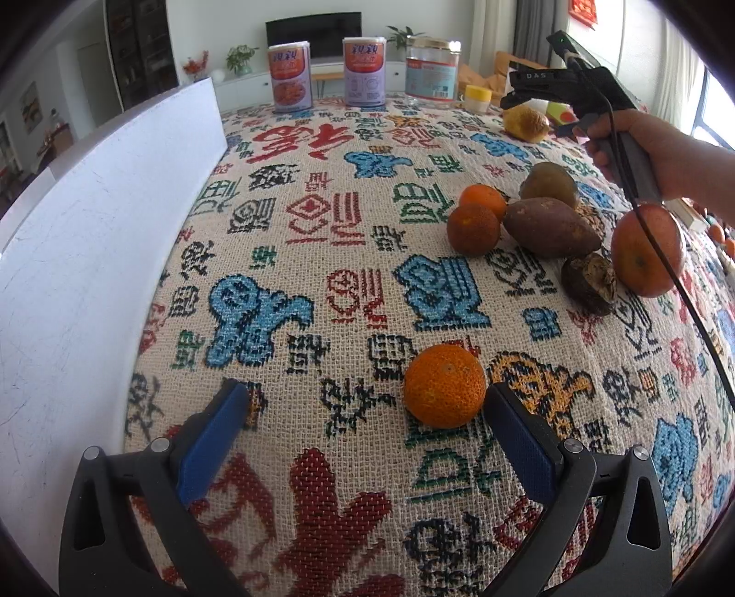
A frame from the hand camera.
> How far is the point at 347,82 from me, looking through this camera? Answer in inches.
13.1 inches
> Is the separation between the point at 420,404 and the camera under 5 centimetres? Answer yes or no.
no
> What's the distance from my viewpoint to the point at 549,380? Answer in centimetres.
11.3 centimetres
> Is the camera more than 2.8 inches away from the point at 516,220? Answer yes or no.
yes
